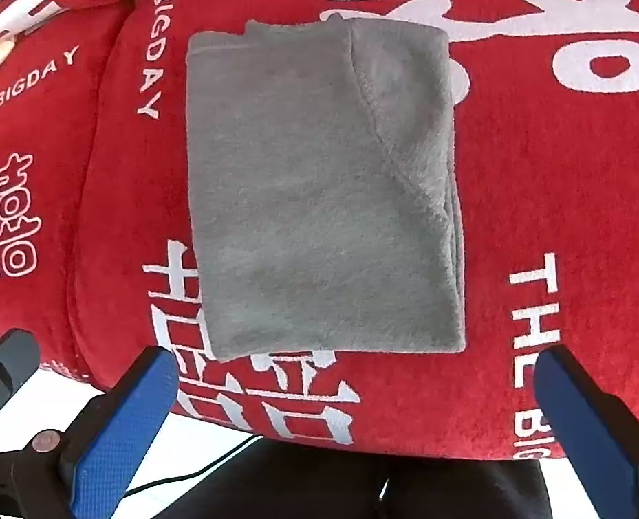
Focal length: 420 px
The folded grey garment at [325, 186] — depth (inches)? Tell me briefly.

The distance from the camera to the folded grey garment at [325, 186] is 11.9 in.

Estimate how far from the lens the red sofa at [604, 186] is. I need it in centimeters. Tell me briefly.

The red sofa at [604, 186] has a depth from the camera of 29.0 cm.

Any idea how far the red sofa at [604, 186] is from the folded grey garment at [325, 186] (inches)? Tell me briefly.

The red sofa at [604, 186] and the folded grey garment at [325, 186] are 9.1 in apart.

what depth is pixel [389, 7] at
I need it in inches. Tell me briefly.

Along the camera's viewing axis, pixel [389, 7] is 13.7 in out.

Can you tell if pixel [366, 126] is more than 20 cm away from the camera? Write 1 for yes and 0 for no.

1

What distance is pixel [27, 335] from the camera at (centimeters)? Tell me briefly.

From where the picture was taken, pixel [27, 335] is about 13.2 cm away.

